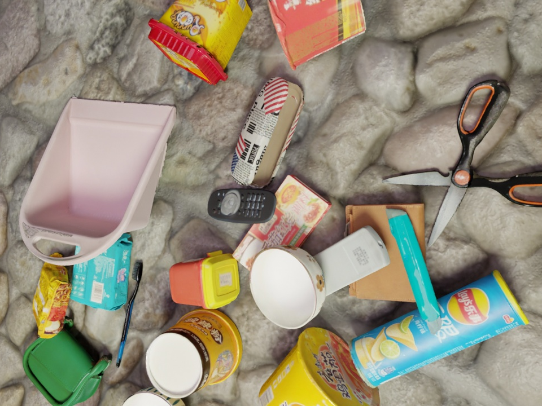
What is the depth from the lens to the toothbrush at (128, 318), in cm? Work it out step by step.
Opposite edges: (140, 260), (118, 367)
True span parallel to the image plane ≈ 18.5 cm
Span in the image = √((140 − 118)² + (367 − 260)²) = 109 px
Focal length ≈ 520 px
Depth = focal length × true span / span in the image = 520 × 18.5 / 109 = 88.3 cm
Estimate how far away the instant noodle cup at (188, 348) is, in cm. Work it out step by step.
Opposite edges: (146, 372), (240, 334)
True span parallel to the image plane ≈ 15.1 cm
Span in the image = √((240 − 146)² + (372 − 334)²) = 101 px
Depth = focal length × true span / span in the image = 520 × 15.1 / 101 = 77.7 cm
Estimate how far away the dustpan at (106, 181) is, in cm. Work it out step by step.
Opposite edges: (113, 101), (70, 265)
True span parallel to the image plane ≈ 26.9 cm
Span in the image = √((113 − 70)² + (265 − 101)²) = 170 px
Depth = focal length × true span / span in the image = 520 × 26.9 / 170 = 82.3 cm
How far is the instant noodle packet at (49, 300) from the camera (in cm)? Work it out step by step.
Opposite edges: (59, 265), (42, 338)
True span parallel to the image plane ≈ 12.8 cm
Span in the image = √((59 − 42)² + (338 − 265)²) = 75 px
Depth = focal length × true span / span in the image = 520 × 12.8 / 75 = 88.7 cm
